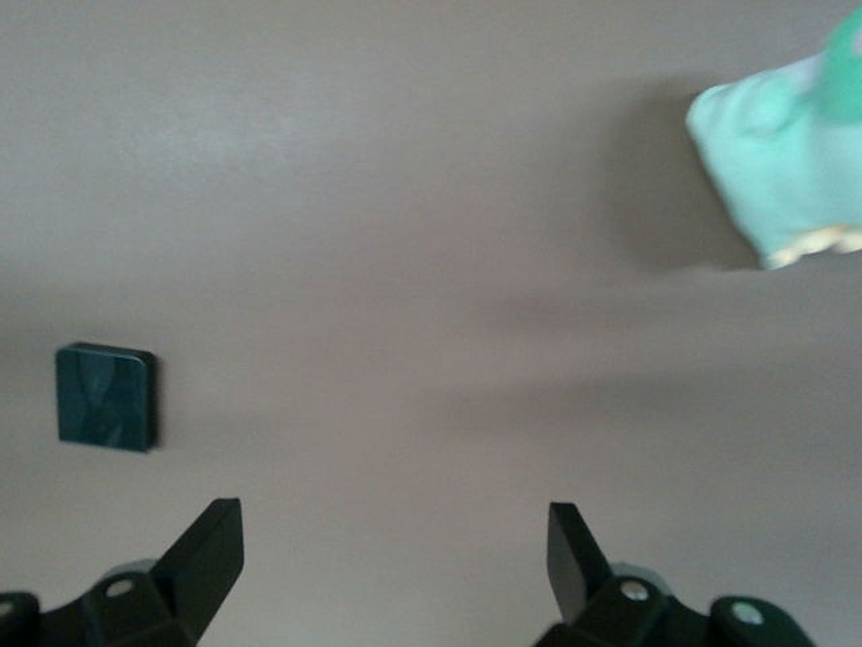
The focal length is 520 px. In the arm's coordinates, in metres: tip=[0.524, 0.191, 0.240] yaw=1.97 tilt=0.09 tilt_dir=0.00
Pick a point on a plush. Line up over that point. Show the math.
Plush: pixel (776, 134)
Spot straight below the gripper: (428, 337)
Gap right in the image ≈ 0.201 m
Gap up in the image ≈ 0.136 m
Image right, in the arm's axes = (cos(yaw), sin(yaw)) = (cos(1.97), sin(1.97)) = (-0.389, 0.921)
Image up, in the arm's axes = (-sin(yaw), cos(yaw)) = (-0.921, -0.389)
Move = gap right × image right + gap up × image up = 0.201 × (-0.389, 0.921) + 0.136 × (-0.921, -0.389) = (-0.203, 0.132) m
Target = tip + move = (0.524, 0.191) + (-0.203, 0.132) = (0.321, 0.323) m
Distance to move = √((-0.203)² + 0.132²) = 0.242 m
Lined up before the move (within 0.02 m)? 0.242 ≥ 0.02, so no
